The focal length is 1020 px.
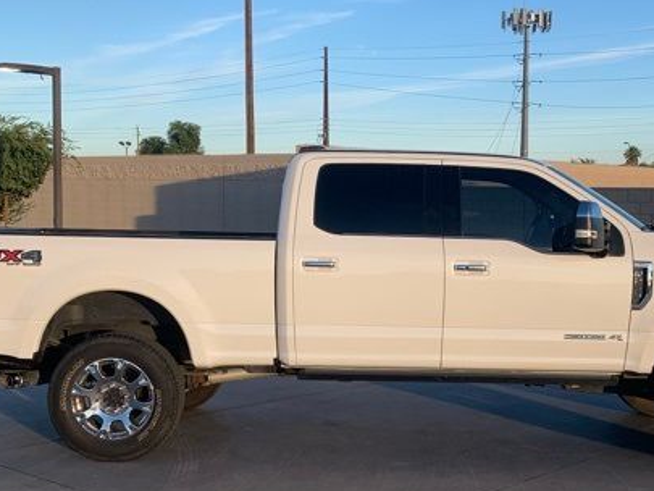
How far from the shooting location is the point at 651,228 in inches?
285

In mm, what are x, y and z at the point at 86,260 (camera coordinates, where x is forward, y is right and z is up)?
(7217, -1665, -107)

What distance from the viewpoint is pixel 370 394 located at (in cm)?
976

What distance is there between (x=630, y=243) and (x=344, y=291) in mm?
1997

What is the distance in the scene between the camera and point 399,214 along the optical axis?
714cm

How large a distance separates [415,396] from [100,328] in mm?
3358

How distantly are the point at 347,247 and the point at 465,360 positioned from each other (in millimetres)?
1127

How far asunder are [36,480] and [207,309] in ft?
5.15

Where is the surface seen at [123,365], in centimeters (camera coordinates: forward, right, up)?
(724, -142, -84)

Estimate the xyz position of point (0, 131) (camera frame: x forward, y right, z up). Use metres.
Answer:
(23.93, -7.44, 2.60)

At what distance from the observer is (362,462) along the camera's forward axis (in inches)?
284

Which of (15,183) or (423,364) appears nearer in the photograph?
(423,364)

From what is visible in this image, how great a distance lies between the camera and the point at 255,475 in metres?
6.88

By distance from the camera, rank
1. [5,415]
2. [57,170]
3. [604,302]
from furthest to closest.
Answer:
1. [57,170]
2. [5,415]
3. [604,302]

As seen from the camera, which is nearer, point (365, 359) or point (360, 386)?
point (365, 359)

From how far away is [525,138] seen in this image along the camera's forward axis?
60733 mm

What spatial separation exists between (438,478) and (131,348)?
2307 millimetres

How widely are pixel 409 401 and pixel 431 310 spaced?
2688 millimetres

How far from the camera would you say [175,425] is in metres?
7.18

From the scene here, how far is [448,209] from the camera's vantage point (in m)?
7.10

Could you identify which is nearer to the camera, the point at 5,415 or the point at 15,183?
the point at 5,415

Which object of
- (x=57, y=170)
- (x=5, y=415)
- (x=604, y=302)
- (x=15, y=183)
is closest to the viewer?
(x=604, y=302)

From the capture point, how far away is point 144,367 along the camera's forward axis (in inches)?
282
